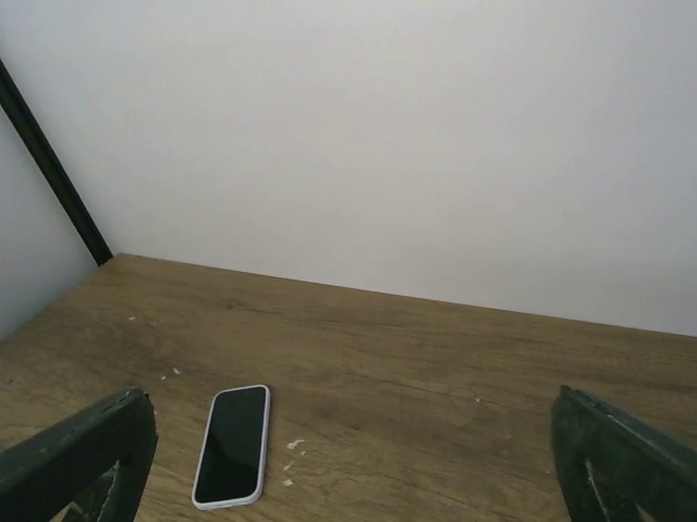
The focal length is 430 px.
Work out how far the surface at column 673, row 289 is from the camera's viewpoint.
0.519 m.
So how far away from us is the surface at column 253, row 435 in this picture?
0.506 m.
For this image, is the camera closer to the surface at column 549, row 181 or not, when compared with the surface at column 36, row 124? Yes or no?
Yes.
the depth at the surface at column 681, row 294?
0.518 m.
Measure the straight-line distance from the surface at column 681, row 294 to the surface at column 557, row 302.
0.140 m.
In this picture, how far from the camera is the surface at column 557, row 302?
0.594 m.
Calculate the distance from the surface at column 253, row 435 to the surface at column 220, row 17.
0.518 m.
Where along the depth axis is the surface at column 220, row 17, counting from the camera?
0.529 m.
